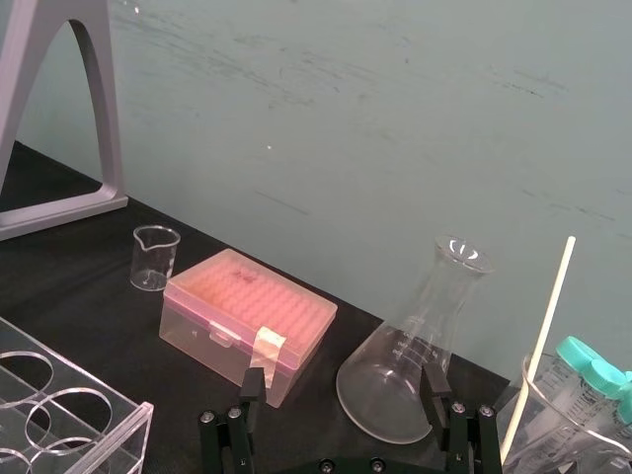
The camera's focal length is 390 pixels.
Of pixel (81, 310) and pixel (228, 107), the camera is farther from pixel (228, 107).
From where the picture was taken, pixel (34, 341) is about 185 mm away.
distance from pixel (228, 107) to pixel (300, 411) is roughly 569 mm
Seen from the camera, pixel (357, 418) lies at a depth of 289 mm.
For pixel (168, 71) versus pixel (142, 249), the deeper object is pixel (168, 71).
